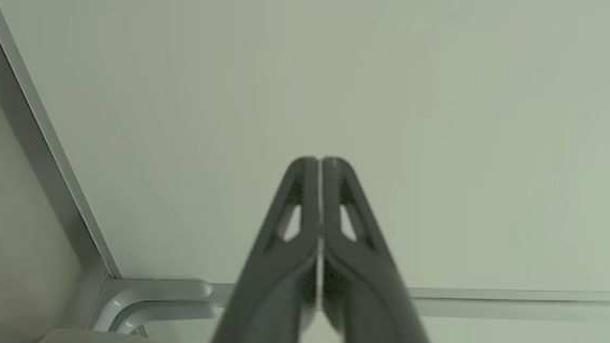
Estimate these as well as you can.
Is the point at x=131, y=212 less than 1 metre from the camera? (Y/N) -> Y.
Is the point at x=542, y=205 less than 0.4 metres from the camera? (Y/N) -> N.
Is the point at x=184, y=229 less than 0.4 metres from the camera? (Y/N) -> N.
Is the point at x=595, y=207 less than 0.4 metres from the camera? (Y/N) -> N.
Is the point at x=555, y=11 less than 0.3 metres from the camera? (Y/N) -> N.
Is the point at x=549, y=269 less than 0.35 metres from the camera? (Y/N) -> N.
